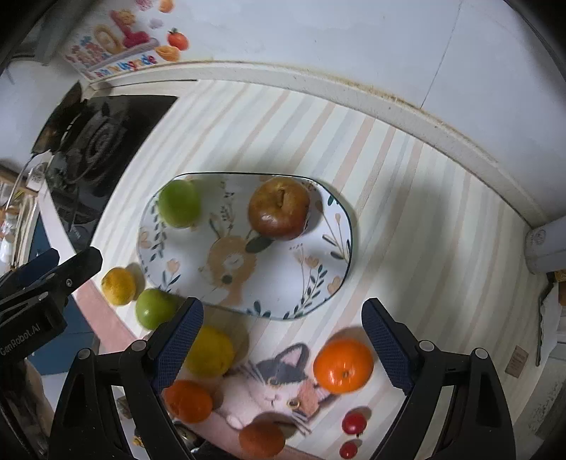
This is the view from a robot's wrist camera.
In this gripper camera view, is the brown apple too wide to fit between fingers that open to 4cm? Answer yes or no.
yes
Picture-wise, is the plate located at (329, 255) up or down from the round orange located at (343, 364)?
up
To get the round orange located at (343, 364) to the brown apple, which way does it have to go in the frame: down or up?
up
